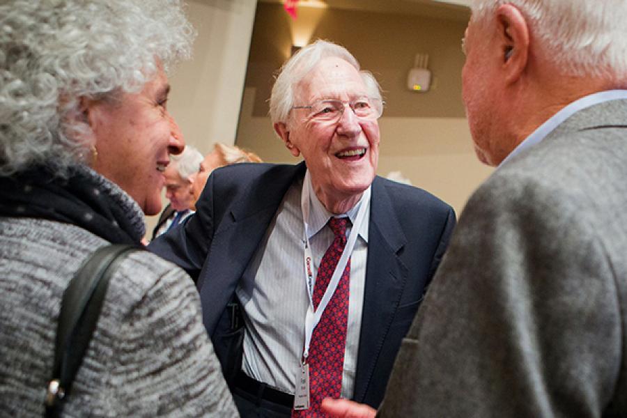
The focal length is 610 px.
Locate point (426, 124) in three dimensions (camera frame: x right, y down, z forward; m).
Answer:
(1.30, -0.97, 6.98)

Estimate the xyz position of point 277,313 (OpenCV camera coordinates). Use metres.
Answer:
(-0.12, 0.36, 2.09)

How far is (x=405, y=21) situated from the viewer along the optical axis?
6.96 meters

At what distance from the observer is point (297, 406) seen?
1950mm

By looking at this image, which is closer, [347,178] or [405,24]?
[347,178]

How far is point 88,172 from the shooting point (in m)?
1.12

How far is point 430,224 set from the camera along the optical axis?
2.18 m

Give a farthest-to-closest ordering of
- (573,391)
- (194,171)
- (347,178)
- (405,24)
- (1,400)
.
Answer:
1. (405,24)
2. (194,171)
3. (347,178)
4. (1,400)
5. (573,391)

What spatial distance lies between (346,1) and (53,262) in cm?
638

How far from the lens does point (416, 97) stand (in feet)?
22.9

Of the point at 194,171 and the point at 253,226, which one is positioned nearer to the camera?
the point at 253,226

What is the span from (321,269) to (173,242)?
664 millimetres

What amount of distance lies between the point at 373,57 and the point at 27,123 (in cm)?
636

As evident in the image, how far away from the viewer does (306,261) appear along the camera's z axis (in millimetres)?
2146

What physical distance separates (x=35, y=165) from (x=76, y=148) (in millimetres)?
79

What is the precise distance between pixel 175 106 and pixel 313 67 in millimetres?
3528

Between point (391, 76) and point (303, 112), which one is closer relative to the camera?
point (303, 112)

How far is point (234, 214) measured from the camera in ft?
7.48

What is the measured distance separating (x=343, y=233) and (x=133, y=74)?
1.16m

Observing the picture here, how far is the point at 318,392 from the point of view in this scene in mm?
1950

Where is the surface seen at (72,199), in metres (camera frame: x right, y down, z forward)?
(-0.43, -0.02, 1.08)

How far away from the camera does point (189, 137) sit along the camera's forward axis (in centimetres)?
578

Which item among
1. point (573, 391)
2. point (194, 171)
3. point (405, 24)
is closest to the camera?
point (573, 391)
